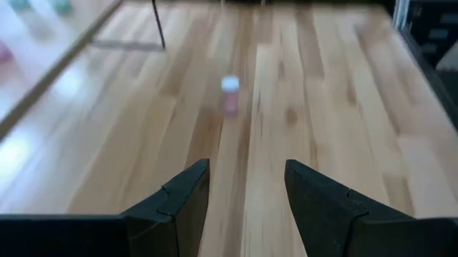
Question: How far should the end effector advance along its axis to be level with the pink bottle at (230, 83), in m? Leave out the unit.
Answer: 0.244

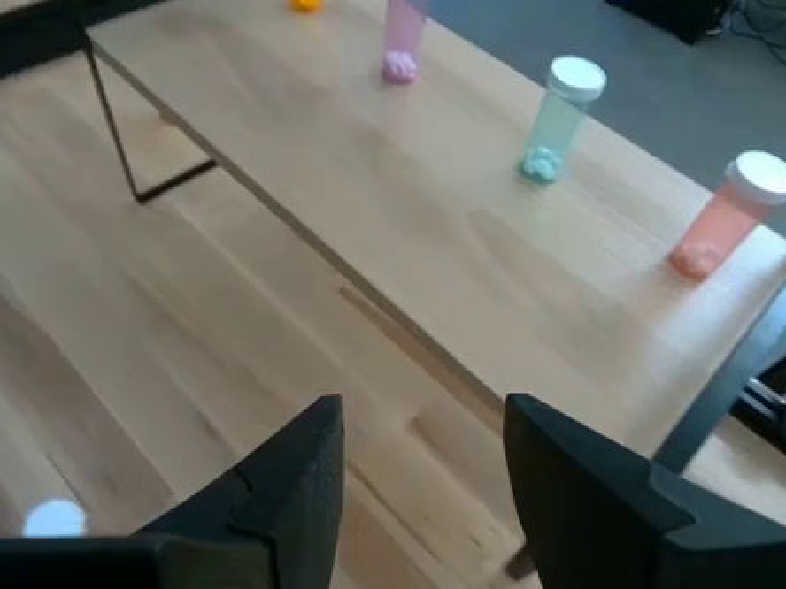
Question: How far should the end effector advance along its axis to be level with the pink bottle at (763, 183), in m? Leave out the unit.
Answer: 0.151

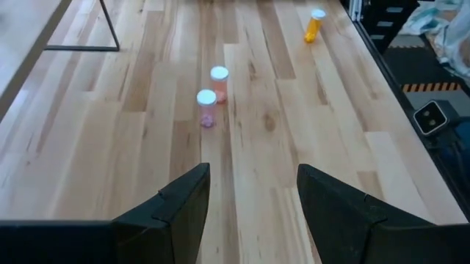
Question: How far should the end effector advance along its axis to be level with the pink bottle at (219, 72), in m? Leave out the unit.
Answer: 0.266

